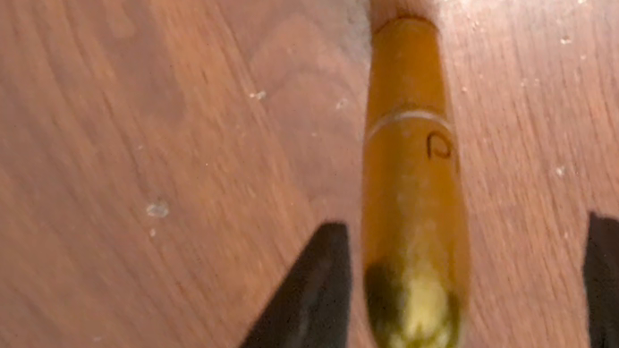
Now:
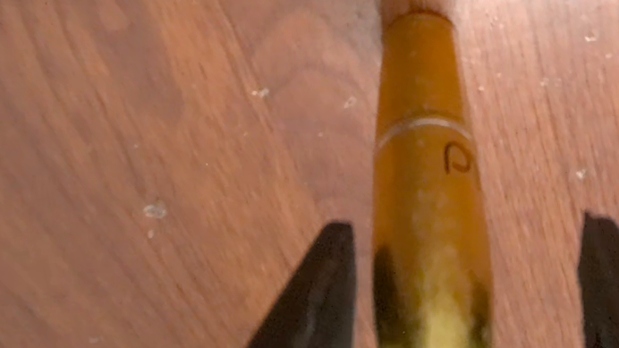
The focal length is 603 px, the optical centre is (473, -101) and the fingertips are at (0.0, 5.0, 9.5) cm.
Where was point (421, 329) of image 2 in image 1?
[404, 292]
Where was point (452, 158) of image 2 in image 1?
[433, 146]
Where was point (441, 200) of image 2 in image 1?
[423, 182]
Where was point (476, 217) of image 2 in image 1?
[455, 199]
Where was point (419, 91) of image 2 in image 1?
[404, 88]
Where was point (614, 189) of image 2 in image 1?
[592, 184]
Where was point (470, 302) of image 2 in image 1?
[448, 269]
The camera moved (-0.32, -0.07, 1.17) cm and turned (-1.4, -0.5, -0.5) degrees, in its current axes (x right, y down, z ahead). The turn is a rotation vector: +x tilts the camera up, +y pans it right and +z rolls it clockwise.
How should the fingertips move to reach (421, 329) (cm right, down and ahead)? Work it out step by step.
In image 1: (404, 292)
Lens distortion: small
Corrected for the turn = (404, 292) rotated by (1.4, 0.5, 0.5) degrees = (407, 270)
Disparity in y = 270 - 329 = -59 px
Pixels from centre = 270 - (-101) = 371 px
Depth = (focal length * move down - pixels from centre * move ahead) / disparity = (603 * (-0.07) - 371 * 1.17) / (-59) = (-42.21 - 434.07) / (-59) = -476.28 / (-59) = 8.1 cm
Right of the camera ≈ -0.7 cm
Down from the camera ≈ 5.4 cm
Offset = (right, down, depth) - fingertips = (-0.7, 5.4, 8.1) - (0.0, 5.0, 9.5) = (-0.7, 0.4, -1.4) cm
Is that point where the fingertips would close? yes
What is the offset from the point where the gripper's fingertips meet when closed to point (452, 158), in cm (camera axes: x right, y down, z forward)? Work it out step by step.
In image 1: (433, 146)
Lens distortion: small
Corrected for the turn = (433, 146) rotated by (1.4, 0.5, 0.5) degrees = (437, 129)
Disparity in y = 129 - 158 = -29 px
Pixels from centre = 129 - (-101) = 230 px
Depth = (focal length * move down - pixels from centre * move ahead) / disparity = (603 * (-0.07) - 230 * 1.17) / (-29) = (-42.21 - 269.1) / (-29) = -311.31 / (-29) = 10.7 cm
Right of the camera ≈ -0.4 cm
Down from the camera ≈ 4.3 cm
Offset = (right, down, depth) - fingertips = (-0.4, 4.3, 10.7) - (0.0, 5.0, 9.5) = (-0.4, -0.7, 1.2) cm
Is that point where the fingertips would close? maybe
